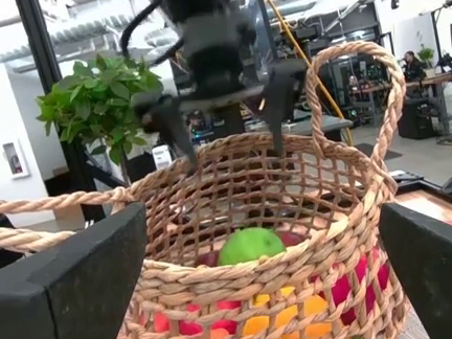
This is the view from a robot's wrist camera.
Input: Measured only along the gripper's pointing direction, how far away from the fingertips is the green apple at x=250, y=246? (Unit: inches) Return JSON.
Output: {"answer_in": 8.9}
